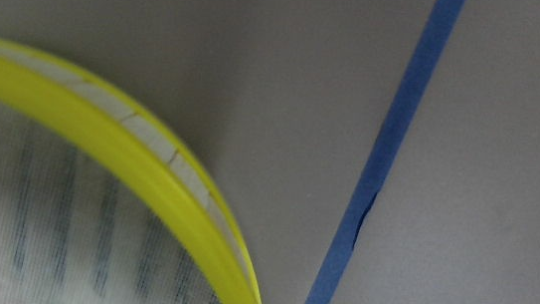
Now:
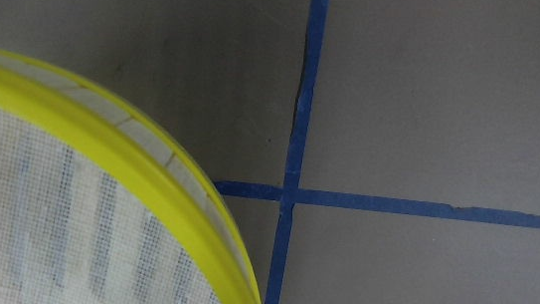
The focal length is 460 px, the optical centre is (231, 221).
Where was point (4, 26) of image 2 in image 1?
out of view
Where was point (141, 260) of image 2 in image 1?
moved
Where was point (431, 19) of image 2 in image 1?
out of view
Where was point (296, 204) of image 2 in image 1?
out of view
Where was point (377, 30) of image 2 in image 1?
out of view
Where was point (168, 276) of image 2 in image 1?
moved
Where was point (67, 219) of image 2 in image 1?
moved
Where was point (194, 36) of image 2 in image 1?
out of view
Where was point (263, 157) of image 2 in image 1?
out of view
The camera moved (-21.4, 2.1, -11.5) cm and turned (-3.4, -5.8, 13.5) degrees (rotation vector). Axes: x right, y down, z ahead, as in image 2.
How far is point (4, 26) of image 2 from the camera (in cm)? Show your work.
Same point in image 1: out of view, so can't triangulate
Estimated depth ≈ 26.9 cm
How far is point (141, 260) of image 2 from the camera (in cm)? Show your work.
Same point in image 1: it moved, so can't triangulate
Estimated depth ≈ 15.6 cm
